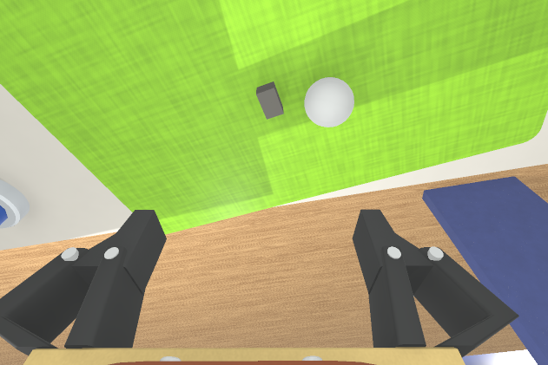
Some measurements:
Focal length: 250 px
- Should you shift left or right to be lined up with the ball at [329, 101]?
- right
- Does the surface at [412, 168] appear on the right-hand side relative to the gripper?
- yes
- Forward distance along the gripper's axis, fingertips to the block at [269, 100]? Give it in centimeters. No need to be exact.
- 17 centimeters
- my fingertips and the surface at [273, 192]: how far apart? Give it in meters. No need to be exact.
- 0.24 meters
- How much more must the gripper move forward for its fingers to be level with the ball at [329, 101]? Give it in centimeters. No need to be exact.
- 14 centimeters
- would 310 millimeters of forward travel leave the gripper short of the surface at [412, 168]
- no
